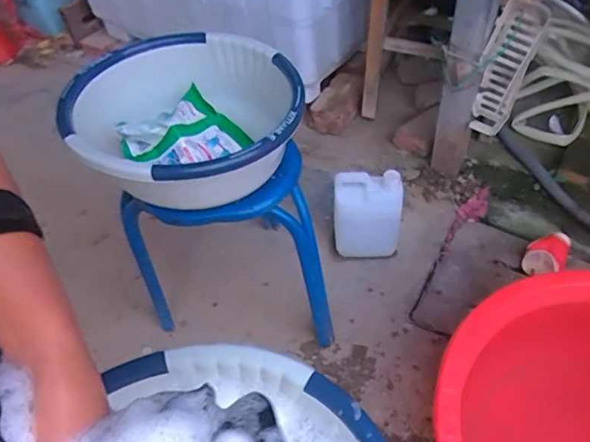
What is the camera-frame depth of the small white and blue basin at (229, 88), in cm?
77.7
